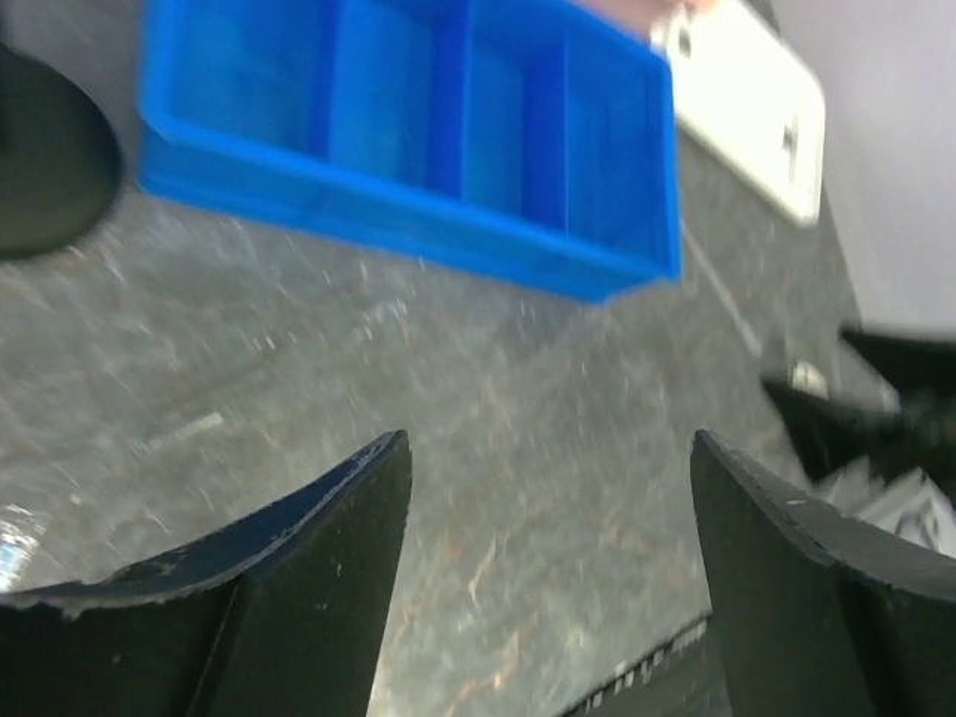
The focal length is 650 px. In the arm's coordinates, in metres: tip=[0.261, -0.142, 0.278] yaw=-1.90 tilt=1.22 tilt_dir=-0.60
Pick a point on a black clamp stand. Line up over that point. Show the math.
Black clamp stand: at (18, 153)
Spot straight below the gripper: (270, 493)
Error right in the picture ≈ -0.135 m
Error up in the picture ≈ 0.156 m
Picture right, in the arm's axes = (cos(yaw), sin(yaw)) = (cos(-1.90), sin(-1.90)) = (-0.323, -0.946)
Picture up, in the arm's axes = (-sin(yaw), cos(yaw)) = (0.946, -0.323)
Move = error right × picture right + error up × picture up = -0.135 × (-0.323, -0.946) + 0.156 × (0.946, -0.323) = (0.191, 0.077) m
Target = tip + move = (0.261, -0.142) + (0.191, 0.077) = (0.452, -0.065) m
Distance to move = √(0.191² + 0.077²) = 0.206 m
Lined up before the move (within 0.02 m)? 0.206 ≥ 0.02, so no
